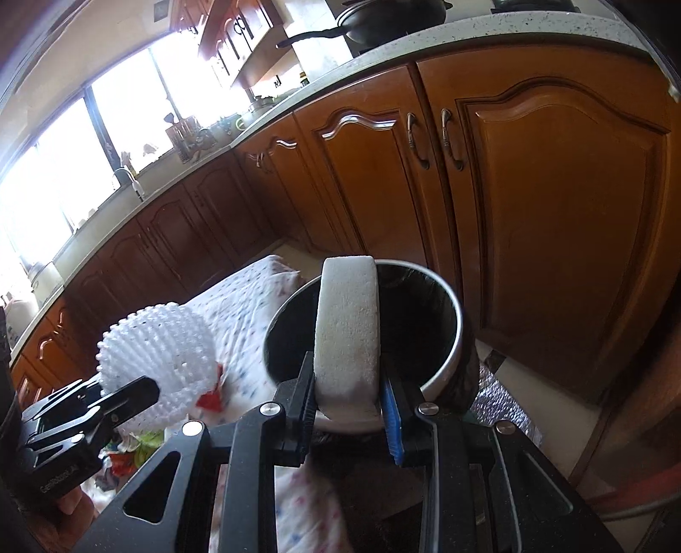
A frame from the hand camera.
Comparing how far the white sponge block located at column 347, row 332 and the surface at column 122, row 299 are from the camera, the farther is the surface at column 122, row 299.
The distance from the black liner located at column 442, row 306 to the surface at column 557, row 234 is 26.1 centimetres.
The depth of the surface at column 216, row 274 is 154.3 centimetres.
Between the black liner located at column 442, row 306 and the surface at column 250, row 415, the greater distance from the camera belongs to the black liner located at column 442, row 306.
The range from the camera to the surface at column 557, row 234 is 30.7 centimetres.
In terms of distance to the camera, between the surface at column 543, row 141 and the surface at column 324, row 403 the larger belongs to the surface at column 543, row 141.
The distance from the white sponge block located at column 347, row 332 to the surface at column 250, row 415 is 5.4 centimetres.
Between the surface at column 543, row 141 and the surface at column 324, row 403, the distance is 39.8 centimetres.
